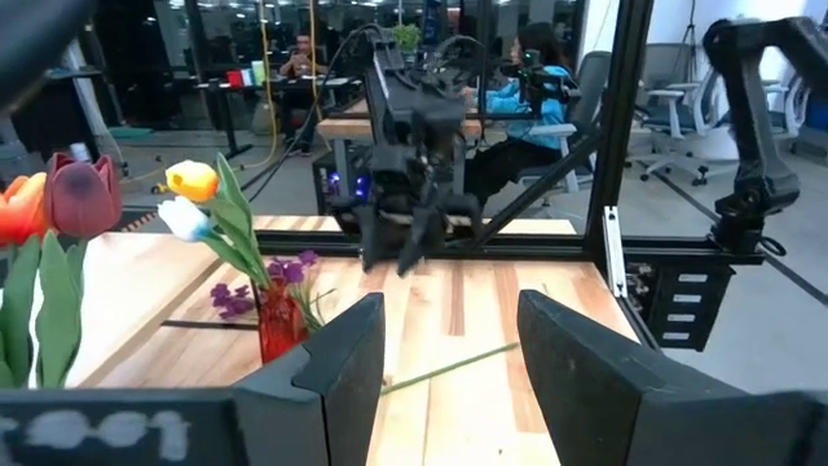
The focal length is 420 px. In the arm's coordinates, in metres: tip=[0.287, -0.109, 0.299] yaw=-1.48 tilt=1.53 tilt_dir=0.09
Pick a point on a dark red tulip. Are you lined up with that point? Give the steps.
Dark red tulip: at (82, 183)
Going straight down, the gripper lands: below the picture
Offset right in the picture ≈ -0.203 m
Offset up in the picture ≈ 0.137 m
Picture right, in the arm's axes = (cos(yaw), sin(yaw)) = (cos(-1.48), sin(-1.48)) = (0.091, -0.996)
Picture up, in the arm's axes = (-sin(yaw), cos(yaw)) = (0.996, 0.091)
Move = offset right * picture right + offset up * picture up = -0.203 * (0.091, -0.996) + 0.137 * (0.996, 0.091) = (0.118, 0.215) m
Target = tip + move = (0.287, -0.109) + (0.118, 0.215) = (0.405, 0.106) m
Distance to move = sqrt(0.118^2 + 0.215^2) = 0.245 m
Lined up (within 0.02 m)? 0.245 >= 0.02, so no
